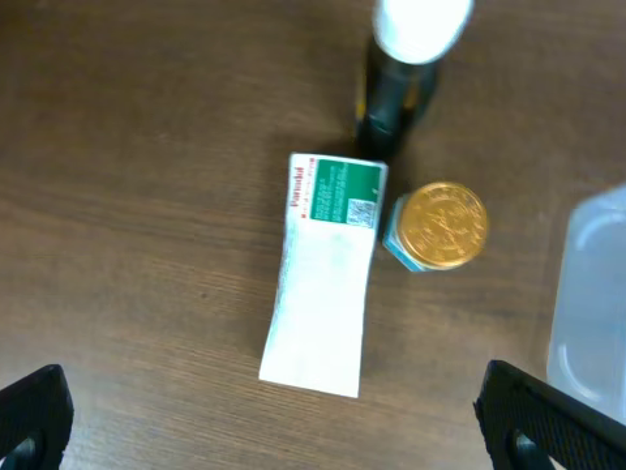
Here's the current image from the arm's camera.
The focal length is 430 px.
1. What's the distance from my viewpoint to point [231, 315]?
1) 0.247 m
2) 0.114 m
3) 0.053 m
1
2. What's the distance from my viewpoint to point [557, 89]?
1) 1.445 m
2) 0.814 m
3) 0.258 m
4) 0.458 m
3
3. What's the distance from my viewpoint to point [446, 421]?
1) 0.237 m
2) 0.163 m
1
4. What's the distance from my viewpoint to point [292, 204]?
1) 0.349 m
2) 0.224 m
2
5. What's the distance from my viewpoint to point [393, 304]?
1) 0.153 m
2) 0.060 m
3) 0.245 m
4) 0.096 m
3
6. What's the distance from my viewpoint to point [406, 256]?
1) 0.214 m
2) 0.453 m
1
